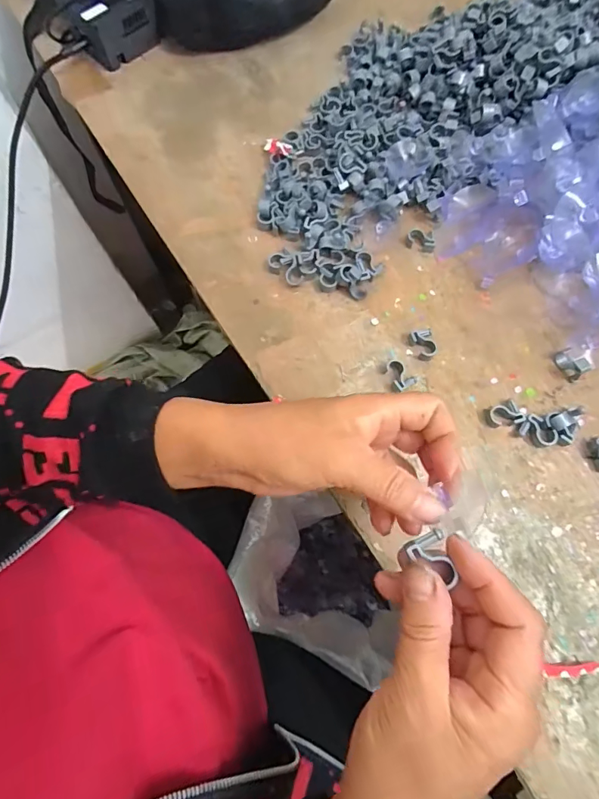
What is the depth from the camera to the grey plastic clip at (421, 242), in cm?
37.7
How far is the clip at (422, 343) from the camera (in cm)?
34.6
